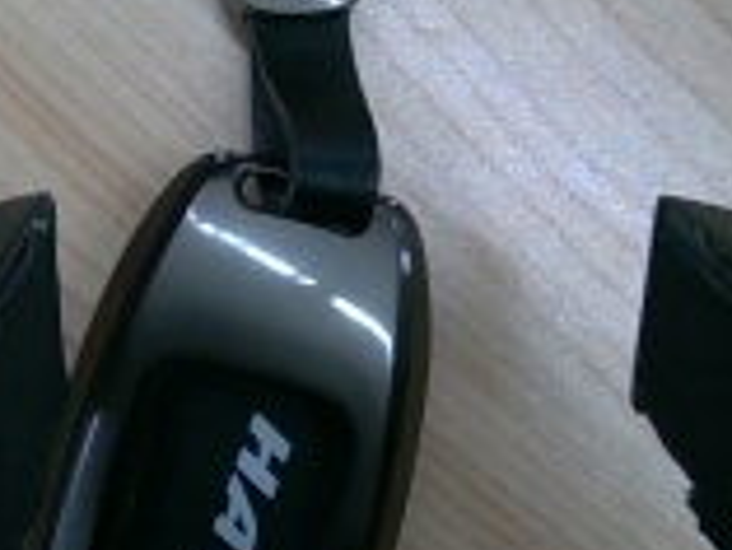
**Question:** depth from camera for point 254,95
A rough figure will do.
**Answer:** approx. 0.13m

**Question:** does the dark key fob at pixel 230,468 sit further than 0.049m away from the lens
**Answer:** yes

